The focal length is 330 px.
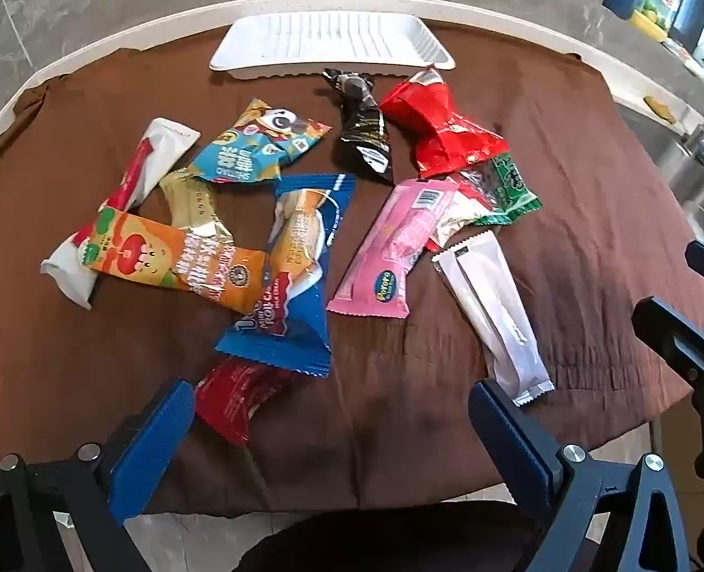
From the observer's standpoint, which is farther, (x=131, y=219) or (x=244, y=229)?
(x=244, y=229)

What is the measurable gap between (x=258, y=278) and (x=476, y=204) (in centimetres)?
16.1

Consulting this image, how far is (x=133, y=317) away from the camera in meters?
0.183

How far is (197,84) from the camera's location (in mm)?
311

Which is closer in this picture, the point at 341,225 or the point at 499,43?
the point at 341,225

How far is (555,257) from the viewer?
8.93 inches

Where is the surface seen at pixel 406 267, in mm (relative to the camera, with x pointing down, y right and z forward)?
(-11, 33, 200)

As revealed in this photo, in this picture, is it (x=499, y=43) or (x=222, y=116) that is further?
(x=499, y=43)

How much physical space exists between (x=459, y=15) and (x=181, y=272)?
55.6 cm

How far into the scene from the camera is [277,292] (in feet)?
0.542

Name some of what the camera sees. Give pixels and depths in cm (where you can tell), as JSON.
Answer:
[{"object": "small red packet", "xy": [238, 394], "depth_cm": 15.6}, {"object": "brown cloth", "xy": [17, 362]}, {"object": "empty white tray", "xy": [330, 43], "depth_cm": 37.1}, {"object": "blue packet", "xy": [293, 275], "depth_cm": 16.9}]

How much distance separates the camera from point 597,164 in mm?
294

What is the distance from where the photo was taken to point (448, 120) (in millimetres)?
234

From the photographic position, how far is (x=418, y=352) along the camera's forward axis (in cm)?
18.8

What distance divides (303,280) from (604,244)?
0.875ft

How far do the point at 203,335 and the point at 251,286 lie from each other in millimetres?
42

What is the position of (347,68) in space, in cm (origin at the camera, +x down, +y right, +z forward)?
(-24.2, -0.1, 31.8)

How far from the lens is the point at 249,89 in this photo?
0.998 ft
